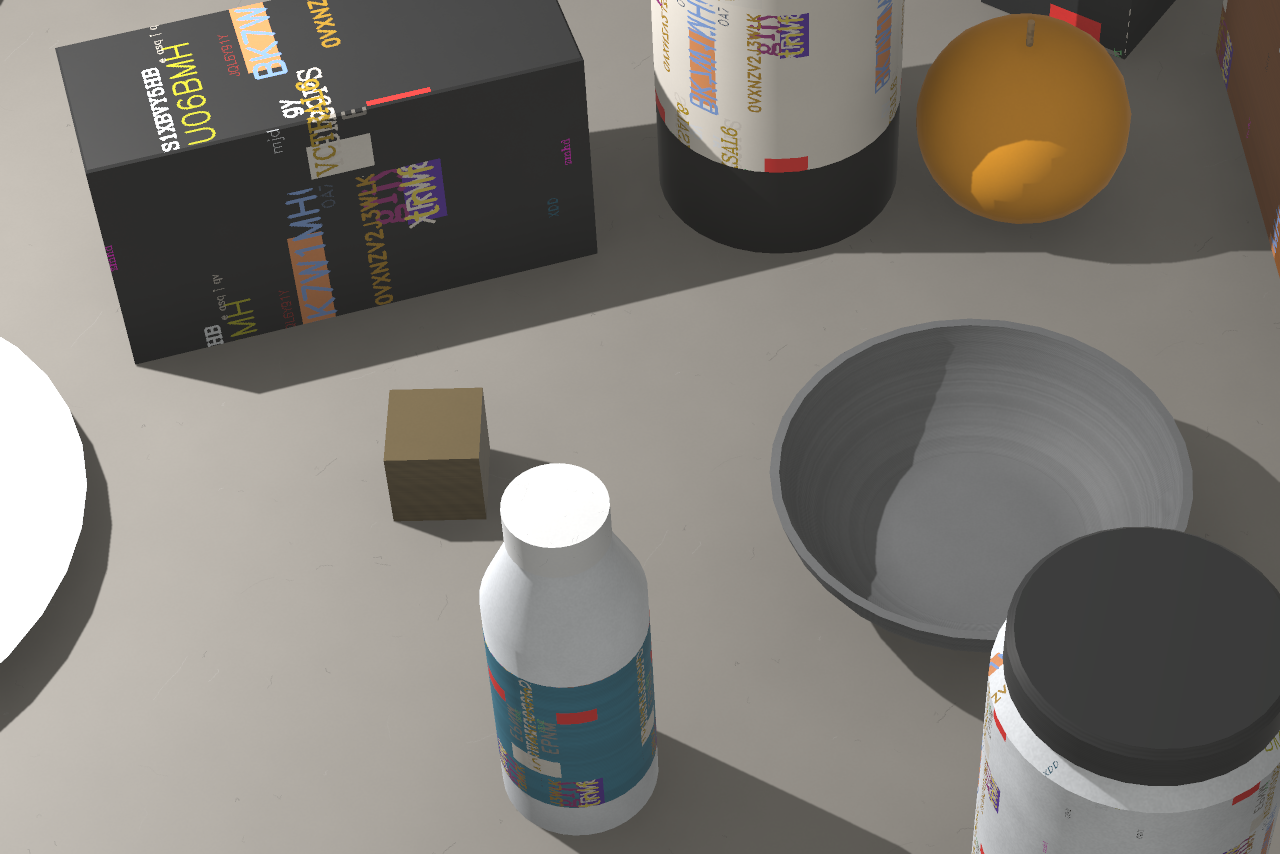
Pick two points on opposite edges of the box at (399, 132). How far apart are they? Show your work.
Real size ~ 16.8 cm
Edges: (94, 206), (585, 88)
Size in the image = sqrt((585 - 94)**2 + (206 - 88)**2) = 505 px
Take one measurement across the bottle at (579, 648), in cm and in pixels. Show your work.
Real size ~ 4.7 cm
Edges: (486, 655), (650, 643)
Size in the image = sqrt((650 - 486)**2 + (655 - 643)**2) = 164 px
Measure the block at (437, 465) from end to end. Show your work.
Real size ~ 4.3 cm
Edges: (437, 389), (437, 519)
Size in the image = 519 - 389 = 130 px
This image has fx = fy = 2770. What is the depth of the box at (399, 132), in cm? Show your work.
Distance = focal length * real size / size in the image = 2770 * 16.8 / 505 = 92.2 cm
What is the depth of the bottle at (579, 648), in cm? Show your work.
Distance = focal length * real size / size in the image = 2770 * 4.7 / 164 = 79.4 cm
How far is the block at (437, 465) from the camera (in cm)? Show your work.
Distance = focal length * real size / size in the image = 2770 * 4.3 / 130 = 91.6 cm
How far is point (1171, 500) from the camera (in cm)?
87.4
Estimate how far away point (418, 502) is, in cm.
91.0
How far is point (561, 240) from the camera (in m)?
0.985
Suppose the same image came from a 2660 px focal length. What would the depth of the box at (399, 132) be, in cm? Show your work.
Distance = focal length * real size / size in the image = 2660 * 16.8 / 505 = 88.5 cm
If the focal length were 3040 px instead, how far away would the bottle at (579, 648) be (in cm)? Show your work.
Distance = focal length * real size / size in the image = 3040 * 4.7 / 164 = 87.1 cm
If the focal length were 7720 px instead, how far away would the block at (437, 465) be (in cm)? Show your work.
Distance = focal length * real size / size in the image = 7720 * 4.3 / 130 = 255.4 cm
